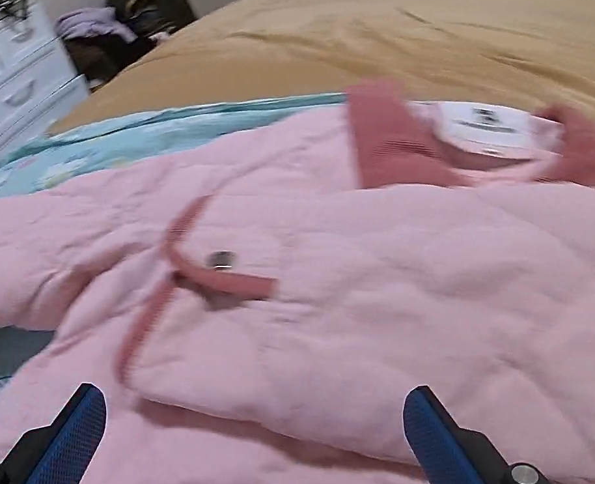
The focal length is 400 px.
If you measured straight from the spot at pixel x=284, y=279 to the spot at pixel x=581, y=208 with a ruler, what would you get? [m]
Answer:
It's about 0.164 m.
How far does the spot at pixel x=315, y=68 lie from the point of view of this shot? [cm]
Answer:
Roughly 53.2 cm.
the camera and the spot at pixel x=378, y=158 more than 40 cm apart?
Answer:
No.
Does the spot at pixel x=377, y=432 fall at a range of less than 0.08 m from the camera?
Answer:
No.
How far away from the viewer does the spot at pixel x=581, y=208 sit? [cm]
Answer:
That's 17.0 cm.
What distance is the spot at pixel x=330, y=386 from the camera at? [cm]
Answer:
Its depth is about 15.6 cm.
